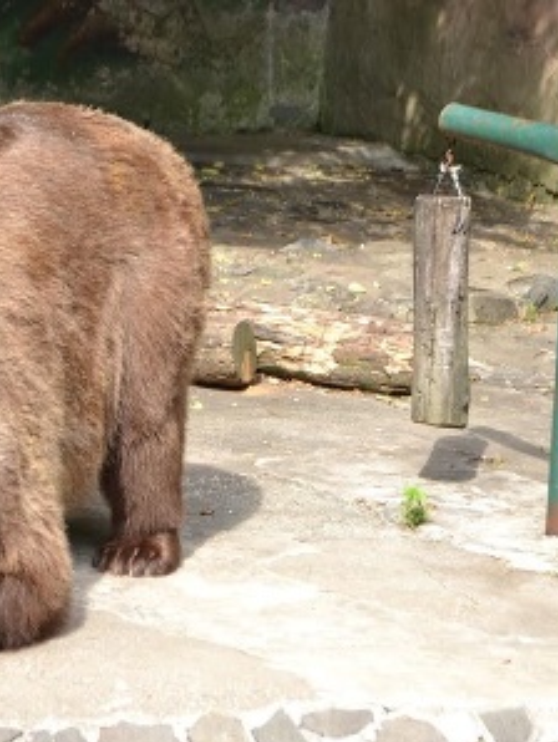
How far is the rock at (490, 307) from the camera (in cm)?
1061.7
